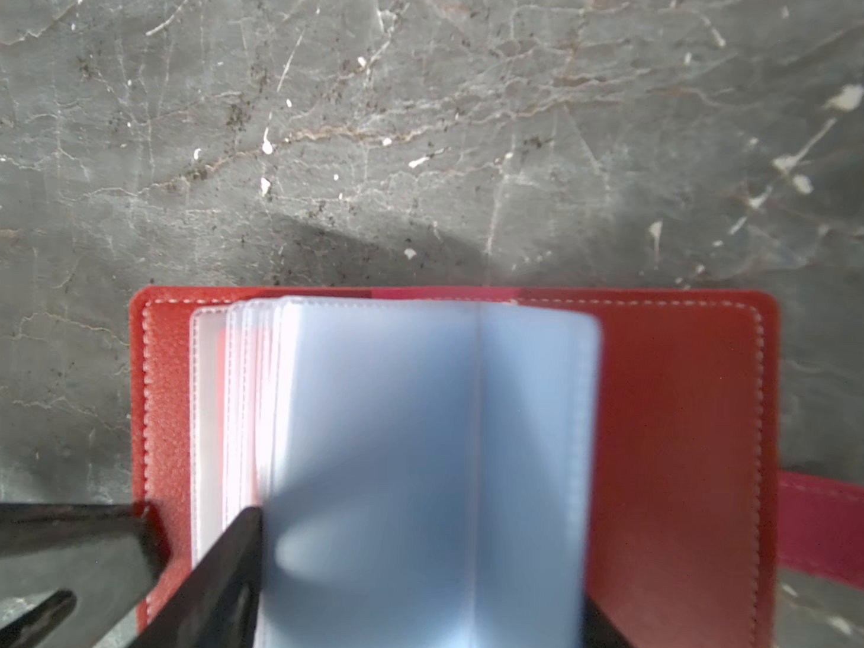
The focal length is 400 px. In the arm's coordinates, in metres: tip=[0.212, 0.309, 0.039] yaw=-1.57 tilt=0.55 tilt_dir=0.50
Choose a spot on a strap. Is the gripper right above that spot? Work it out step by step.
Strap: at (855, 544)
Spot straight below the gripper: (378, 526)
Gap right in the image ≈ 0.105 m
Gap up in the image ≈ -0.002 m
Image right, in the arm's axes = (cos(yaw), sin(yaw)) = (cos(-1.57), sin(-1.57)) = (0.001, -1.000)
Image up, in the arm's axes = (-sin(yaw), cos(yaw)) = (1.000, 0.001)
Move = gap right · image right + gap up · image up = 0.105 · (0.001, -1.000) + (-0.002) · (1.000, 0.001) = (-0.002, -0.105) m
Target = tip + move = (0.212, 0.309) + (-0.002, -0.105) = (0.210, 0.204) m
Distance to move = √((-0.002)² + (-0.105)²) = 0.105 m
Lined up (within 0.02 m)? 0.105 ≥ 0.02, so no
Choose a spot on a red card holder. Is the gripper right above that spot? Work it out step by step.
Red card holder: at (681, 516)
Spot straight below the gripper: (378, 526)
Gap right in the image ≈ 0.064 m
Gap up in the image ≈ 0.008 m
Image right, in the arm's axes = (cos(yaw), sin(yaw)) = (cos(-1.57), sin(-1.57)) = (0.001, -1.000)
Image up, in the arm's axes = (-sin(yaw), cos(yaw)) = (1.000, 0.001)
Move = gap right · image right + gap up · image up = 0.064 · (0.001, -1.000) + 0.008 · (1.000, 0.001) = (0.008, -0.064) m
Target = tip + move = (0.212, 0.309) + (0.008, -0.064) = (0.220, 0.245) m
Distance to move = √(0.008² + (-0.064)²) = 0.064 m
Lined up (within 0.02 m)? 0.064 ≥ 0.02, so no
